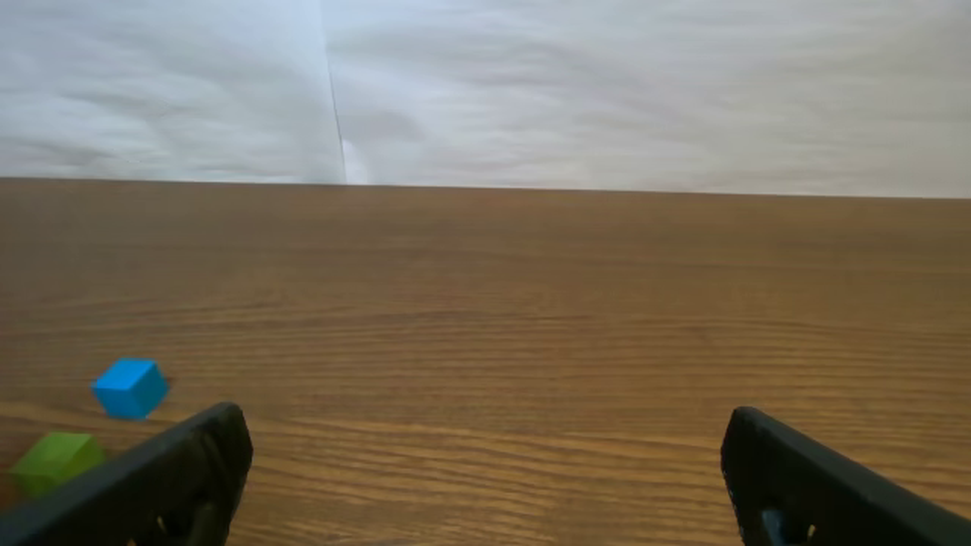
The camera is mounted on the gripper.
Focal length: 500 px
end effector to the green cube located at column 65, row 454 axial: 110 mm.
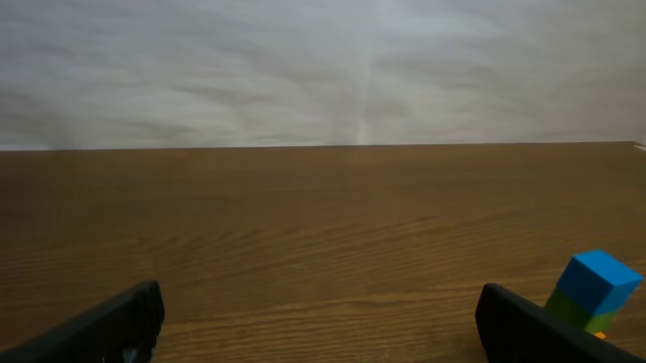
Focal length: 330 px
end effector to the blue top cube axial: 103 mm.
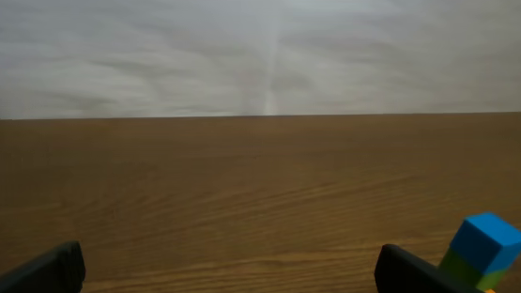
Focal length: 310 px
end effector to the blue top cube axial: 103 mm.
